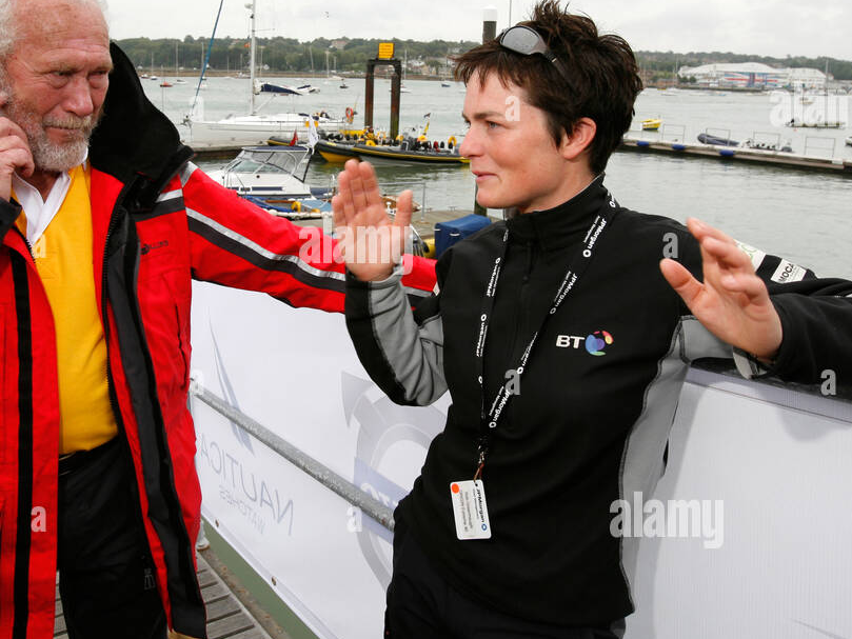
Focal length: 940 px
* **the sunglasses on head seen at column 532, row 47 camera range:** 99.5 cm.
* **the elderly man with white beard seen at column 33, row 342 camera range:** 108.1 cm.
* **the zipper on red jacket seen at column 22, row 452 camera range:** 107.5 cm.
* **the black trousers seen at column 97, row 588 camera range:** 121.1 cm.
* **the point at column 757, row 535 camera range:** 97.5 cm.
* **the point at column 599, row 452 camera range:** 94.2 cm.
